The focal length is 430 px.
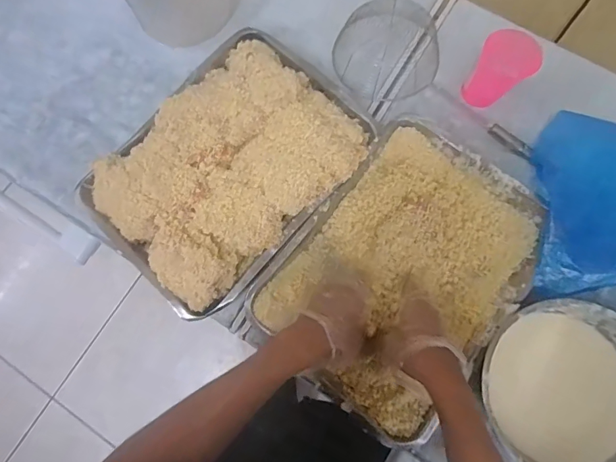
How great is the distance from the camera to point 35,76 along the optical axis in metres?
0.658

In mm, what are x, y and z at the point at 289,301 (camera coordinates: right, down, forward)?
(-28, 95, 590)

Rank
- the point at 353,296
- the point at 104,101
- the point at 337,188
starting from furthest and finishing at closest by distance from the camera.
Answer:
the point at 104,101, the point at 337,188, the point at 353,296

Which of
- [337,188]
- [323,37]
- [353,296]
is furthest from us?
[323,37]

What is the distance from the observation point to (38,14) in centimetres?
67.6

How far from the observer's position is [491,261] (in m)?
0.631

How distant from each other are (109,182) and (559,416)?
0.692 meters

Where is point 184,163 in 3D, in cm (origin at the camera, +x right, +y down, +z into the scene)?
(-17.6, -9.7, 58.8)

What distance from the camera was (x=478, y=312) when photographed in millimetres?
610

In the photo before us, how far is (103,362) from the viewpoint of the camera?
1448 mm

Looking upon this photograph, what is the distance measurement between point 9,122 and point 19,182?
11.9cm

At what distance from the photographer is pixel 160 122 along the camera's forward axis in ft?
1.919

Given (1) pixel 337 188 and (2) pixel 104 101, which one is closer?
(1) pixel 337 188

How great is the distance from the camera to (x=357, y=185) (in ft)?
2.069

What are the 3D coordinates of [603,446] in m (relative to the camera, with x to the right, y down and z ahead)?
(0.373, 0.271, 0.597)

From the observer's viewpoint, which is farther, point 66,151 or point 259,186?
point 66,151

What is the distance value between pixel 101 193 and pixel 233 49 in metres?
0.291

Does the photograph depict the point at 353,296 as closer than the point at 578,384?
Yes

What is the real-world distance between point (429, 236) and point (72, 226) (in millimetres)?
552

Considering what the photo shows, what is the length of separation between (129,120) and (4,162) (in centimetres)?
20.7

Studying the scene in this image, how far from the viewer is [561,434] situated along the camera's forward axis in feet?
2.025

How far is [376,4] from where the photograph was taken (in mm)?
650

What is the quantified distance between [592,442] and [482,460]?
260mm
